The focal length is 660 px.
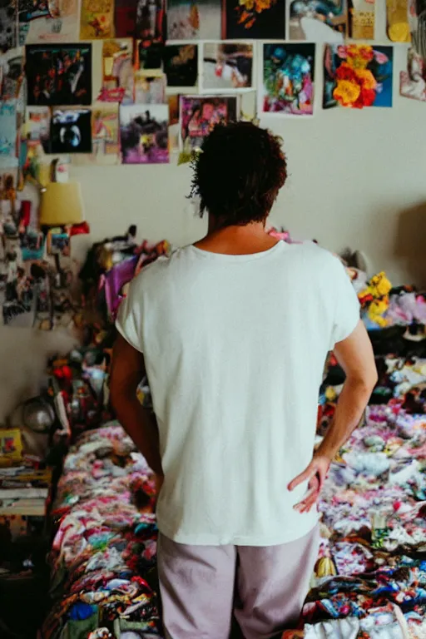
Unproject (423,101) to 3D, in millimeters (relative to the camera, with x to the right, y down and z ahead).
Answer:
(983, -1018, 3105)

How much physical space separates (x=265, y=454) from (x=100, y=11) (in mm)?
2585

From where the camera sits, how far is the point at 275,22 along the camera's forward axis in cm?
302

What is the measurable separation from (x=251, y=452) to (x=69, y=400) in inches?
79.1

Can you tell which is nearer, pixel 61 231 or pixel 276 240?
pixel 276 240

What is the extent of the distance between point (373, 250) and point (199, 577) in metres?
2.29

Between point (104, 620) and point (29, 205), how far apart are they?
211cm

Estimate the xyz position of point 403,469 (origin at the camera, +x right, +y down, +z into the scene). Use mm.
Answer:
(655, 515, 2275)

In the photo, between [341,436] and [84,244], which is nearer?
[341,436]

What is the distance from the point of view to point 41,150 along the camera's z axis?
3.07m

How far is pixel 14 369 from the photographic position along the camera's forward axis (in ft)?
10.5

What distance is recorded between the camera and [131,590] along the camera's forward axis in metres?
1.56

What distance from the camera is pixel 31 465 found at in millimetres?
2963

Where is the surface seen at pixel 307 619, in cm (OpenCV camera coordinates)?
(20, 63, 139)

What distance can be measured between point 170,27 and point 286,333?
2.41 m

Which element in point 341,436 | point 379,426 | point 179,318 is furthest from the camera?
point 379,426

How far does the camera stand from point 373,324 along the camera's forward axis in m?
2.84

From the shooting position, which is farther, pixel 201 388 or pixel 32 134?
pixel 32 134

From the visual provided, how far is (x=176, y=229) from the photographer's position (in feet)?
10.3

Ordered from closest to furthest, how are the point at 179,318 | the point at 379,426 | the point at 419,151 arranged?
the point at 179,318
the point at 379,426
the point at 419,151

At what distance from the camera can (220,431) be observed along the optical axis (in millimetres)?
1089

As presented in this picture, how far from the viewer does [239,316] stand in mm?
1040

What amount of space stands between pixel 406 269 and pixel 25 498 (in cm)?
201
